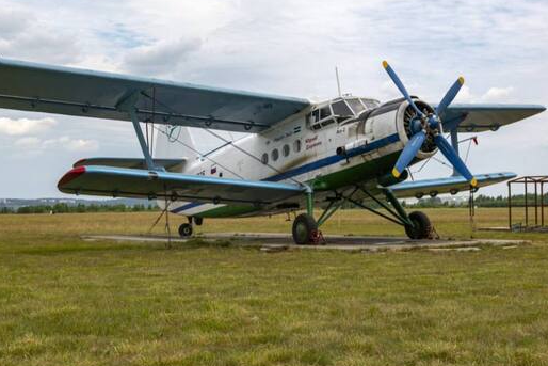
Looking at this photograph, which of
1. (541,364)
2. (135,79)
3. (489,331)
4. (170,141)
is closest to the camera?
(541,364)

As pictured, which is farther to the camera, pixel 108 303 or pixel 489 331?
pixel 108 303

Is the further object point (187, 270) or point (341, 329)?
point (187, 270)

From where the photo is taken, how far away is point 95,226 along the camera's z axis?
38.2 m

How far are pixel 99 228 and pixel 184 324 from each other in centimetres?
3050

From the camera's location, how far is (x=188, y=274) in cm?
1055

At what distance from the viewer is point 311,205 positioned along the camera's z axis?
1784 cm

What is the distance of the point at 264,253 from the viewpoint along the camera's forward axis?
50.2ft

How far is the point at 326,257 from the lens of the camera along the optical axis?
1346cm

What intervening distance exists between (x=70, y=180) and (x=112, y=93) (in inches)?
112

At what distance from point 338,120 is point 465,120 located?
6.06 metres

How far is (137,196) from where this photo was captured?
18169mm

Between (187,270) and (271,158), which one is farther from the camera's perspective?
(271,158)

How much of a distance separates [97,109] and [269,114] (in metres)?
4.83

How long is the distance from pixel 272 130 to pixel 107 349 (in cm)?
1504

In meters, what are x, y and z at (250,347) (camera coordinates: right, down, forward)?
(-0.19, 1.27, 5.16)

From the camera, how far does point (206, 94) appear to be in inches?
696

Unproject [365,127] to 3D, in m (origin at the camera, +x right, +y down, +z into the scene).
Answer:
(2.24, -1.36, 16.40)

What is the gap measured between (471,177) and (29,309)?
12.6 meters

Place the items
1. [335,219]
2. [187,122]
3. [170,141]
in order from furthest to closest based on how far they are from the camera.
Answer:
1. [335,219]
2. [170,141]
3. [187,122]

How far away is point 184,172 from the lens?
945 inches

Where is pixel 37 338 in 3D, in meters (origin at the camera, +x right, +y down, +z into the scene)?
(-1.95, 1.29, 5.42)

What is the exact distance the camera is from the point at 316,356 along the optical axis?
15.6ft
